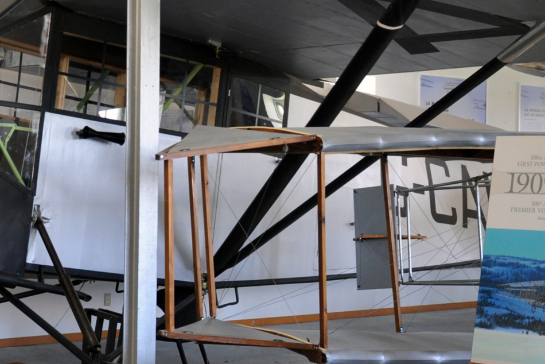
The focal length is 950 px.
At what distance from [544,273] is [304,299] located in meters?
8.99

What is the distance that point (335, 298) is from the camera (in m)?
12.0

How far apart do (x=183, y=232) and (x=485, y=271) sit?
383cm

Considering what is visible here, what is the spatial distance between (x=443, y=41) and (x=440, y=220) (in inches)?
191

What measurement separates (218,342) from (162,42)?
10.7 ft

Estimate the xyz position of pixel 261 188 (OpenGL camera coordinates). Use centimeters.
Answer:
(-9, -4, -719)

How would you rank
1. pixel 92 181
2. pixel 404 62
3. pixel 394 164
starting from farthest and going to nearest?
pixel 394 164, pixel 404 62, pixel 92 181

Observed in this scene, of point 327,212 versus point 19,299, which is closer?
point 19,299

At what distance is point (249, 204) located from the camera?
7288 mm

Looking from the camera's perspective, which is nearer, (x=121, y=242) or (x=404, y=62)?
(x=121, y=242)

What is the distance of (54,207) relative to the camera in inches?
239

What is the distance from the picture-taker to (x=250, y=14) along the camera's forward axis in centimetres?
648

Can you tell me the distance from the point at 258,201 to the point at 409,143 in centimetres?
183

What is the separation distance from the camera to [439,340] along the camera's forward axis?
4631 millimetres

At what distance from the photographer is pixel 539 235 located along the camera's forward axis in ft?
10.4

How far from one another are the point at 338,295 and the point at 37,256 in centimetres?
659

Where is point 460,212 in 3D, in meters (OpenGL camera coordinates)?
(2.39, -0.39, -12.26)

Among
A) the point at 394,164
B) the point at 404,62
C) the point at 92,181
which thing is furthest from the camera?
the point at 394,164

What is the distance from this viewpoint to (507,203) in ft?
10.7

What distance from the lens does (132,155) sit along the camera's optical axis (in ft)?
15.2

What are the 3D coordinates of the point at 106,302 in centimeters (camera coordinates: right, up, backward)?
(-162, -117, -918)

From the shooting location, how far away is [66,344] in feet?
19.1

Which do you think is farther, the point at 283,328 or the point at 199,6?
the point at 199,6
